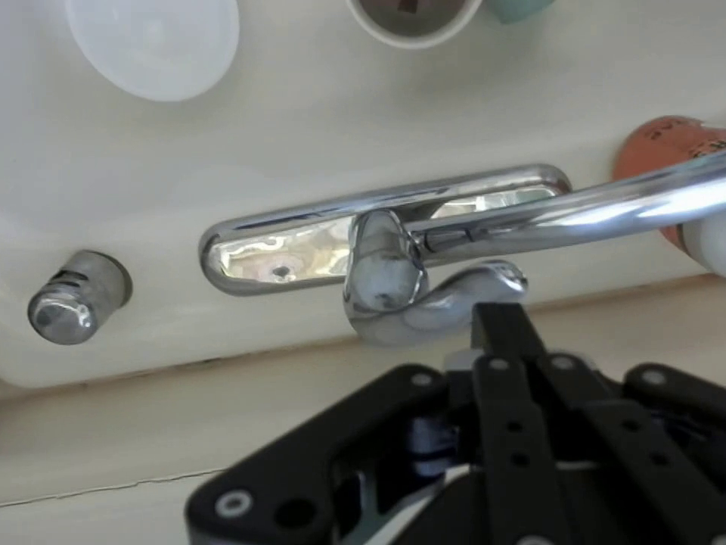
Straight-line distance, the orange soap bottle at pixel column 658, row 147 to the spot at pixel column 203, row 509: 12 inches.
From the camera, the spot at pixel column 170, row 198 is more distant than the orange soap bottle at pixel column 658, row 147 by 3 inches.
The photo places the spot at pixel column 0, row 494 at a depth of 15 inches.
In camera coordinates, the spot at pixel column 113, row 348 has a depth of 17 inches.
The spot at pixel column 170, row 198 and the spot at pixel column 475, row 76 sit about 11 inches from each other.
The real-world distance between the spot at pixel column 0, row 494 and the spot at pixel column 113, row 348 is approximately 5 inches.
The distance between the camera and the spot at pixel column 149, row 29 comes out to 19 inches.
